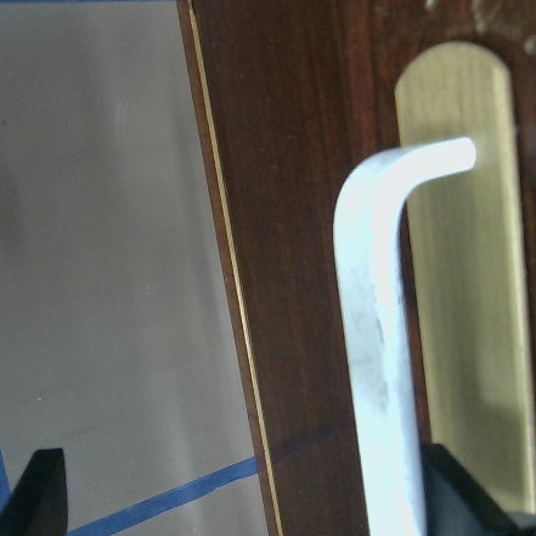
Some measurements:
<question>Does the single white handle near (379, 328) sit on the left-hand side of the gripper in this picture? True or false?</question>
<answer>False</answer>
